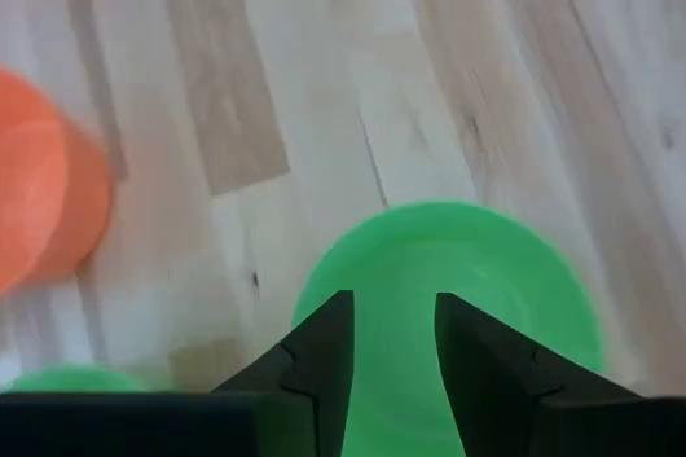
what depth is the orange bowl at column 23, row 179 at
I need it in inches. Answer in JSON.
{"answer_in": 9.5}
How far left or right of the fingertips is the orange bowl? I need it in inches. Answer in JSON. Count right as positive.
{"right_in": -8.0}
